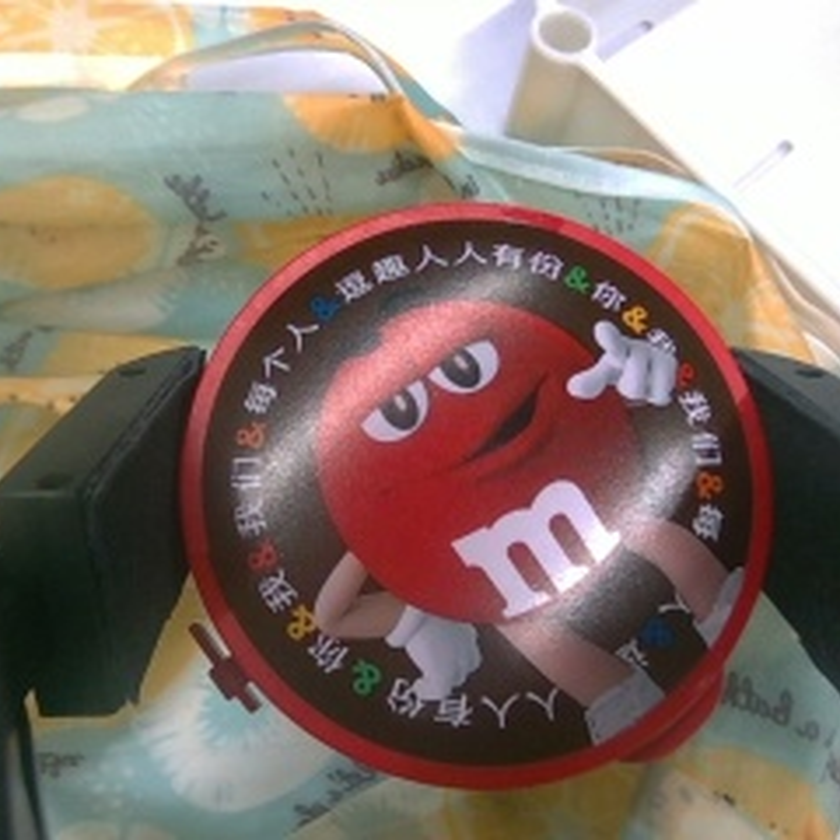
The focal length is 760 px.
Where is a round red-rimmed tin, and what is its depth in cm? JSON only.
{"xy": [477, 463], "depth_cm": 8.8}
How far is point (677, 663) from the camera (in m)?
0.084
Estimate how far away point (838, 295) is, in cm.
16.2
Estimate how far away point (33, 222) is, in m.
0.142
